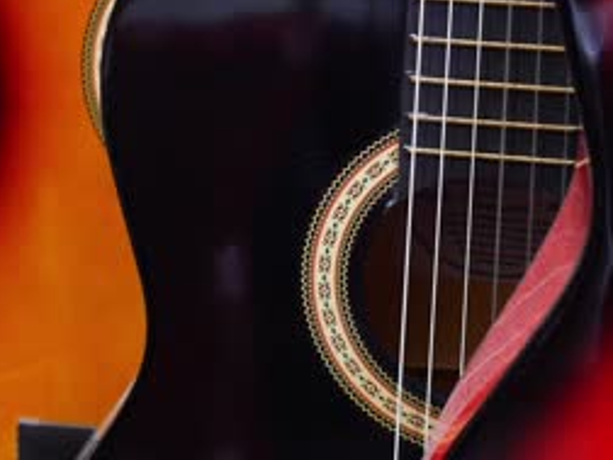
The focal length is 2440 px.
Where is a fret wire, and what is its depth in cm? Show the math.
Location: (492, 86)
Opposite edges: (409, 76), (572, 91)
Size in the image = sqrt((572 - 409)^2 + (91 - 76)^2) = 164 px
Actual size ≈ 5.7 cm
Depth = focal length * actual size / size in the image = 2440 * 5.7 / 164 = 84.8 cm
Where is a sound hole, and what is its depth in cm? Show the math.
Location: (453, 268)
Opposite edges: (385, 363), (519, 176)
Size in the image = sqrt((519 - 385)^2 + (363 - 176)^2) = 230 px
Actual size ≈ 8.4 cm
Depth = focal length * actual size / size in the image = 2440 * 8.4 / 230 = 89.1 cm
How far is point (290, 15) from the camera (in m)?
0.865
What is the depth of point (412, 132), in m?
0.851
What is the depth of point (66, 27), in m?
1.011
